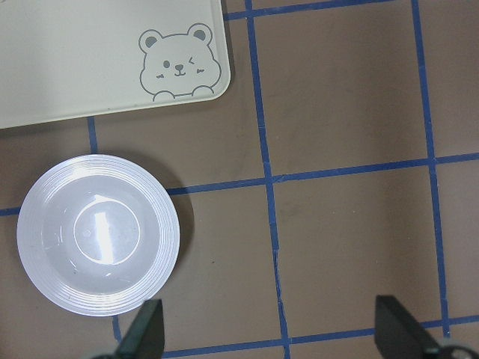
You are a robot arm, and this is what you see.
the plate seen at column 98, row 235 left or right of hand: Left.
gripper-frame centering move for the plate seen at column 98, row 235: Left 22 cm; down 6 cm.
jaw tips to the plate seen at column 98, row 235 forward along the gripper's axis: 33 cm.
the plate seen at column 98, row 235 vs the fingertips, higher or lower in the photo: Higher.
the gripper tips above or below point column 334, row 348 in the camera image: Above.
